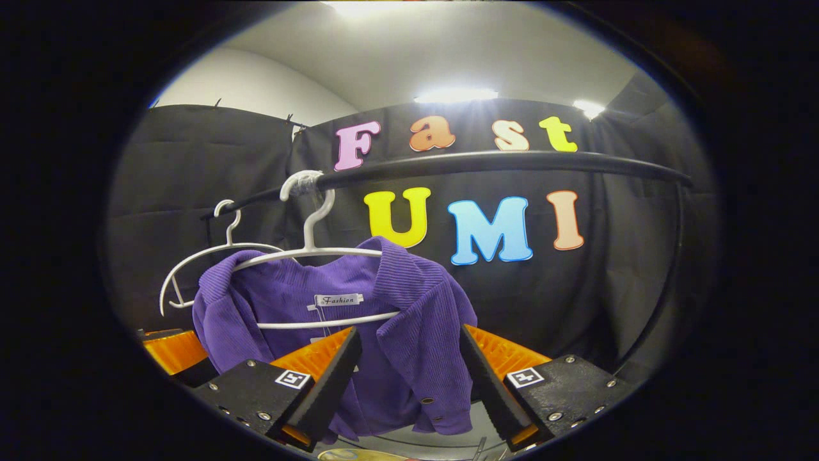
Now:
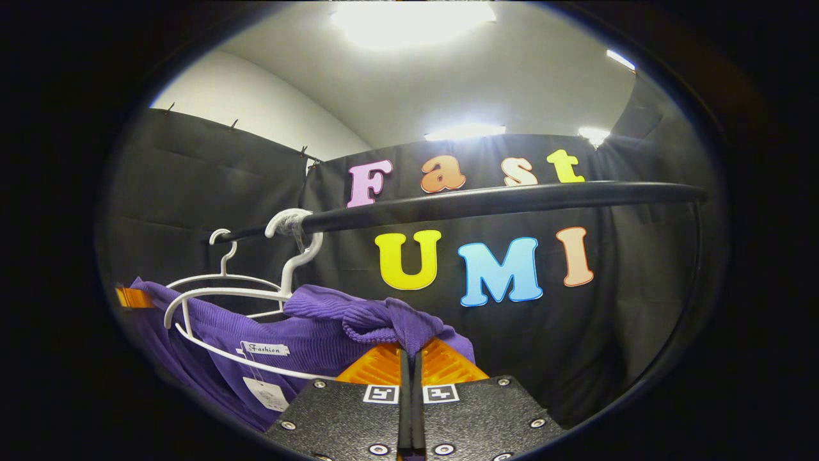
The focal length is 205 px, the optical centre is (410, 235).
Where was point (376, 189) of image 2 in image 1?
[364, 150]
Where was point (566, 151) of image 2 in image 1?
[559, 118]
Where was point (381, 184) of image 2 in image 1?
[369, 144]
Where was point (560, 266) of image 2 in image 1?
[550, 228]
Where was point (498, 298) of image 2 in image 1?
[488, 257]
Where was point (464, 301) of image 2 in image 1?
[455, 259]
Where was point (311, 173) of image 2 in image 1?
[297, 139]
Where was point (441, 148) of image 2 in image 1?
[431, 110]
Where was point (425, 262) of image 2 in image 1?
[415, 220]
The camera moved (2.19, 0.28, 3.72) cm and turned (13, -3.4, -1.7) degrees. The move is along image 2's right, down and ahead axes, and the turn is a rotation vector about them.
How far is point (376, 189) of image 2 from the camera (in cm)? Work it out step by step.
Match in image 1: (364, 150)
Lens distortion: too large to triangulate
Estimated depth ~ 118.4 cm
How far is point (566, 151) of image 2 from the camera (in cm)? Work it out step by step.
Match in image 1: (559, 118)
Lens distortion: too large to triangulate
Estimated depth ~ 83.5 cm
